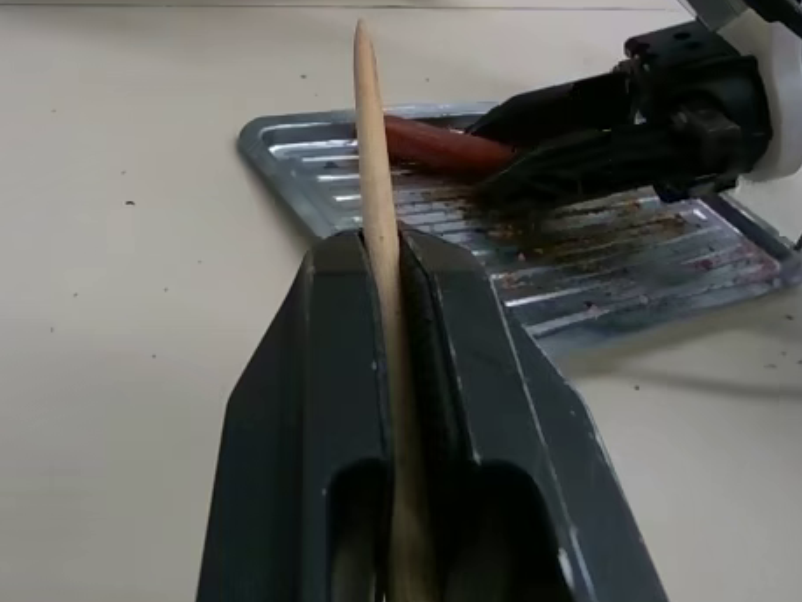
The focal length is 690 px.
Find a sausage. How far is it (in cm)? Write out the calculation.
Position in the image: (433, 147)
Endpoints: (440, 171), (451, 129)
Apparent size = √((451 - 440)² + (171 - 129)²) = 43 px
Physical size ≈ 1.8 cm
Depth = focal length × physical size / apparent size = 690 × 1.8 / 43 = 28.9 cm
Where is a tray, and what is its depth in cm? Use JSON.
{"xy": [594, 273], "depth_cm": 25.8}
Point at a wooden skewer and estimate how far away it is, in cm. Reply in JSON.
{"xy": [414, 597], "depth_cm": 6.5}
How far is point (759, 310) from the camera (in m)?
0.271
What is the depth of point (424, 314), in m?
0.072
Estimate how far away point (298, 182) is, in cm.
24.8
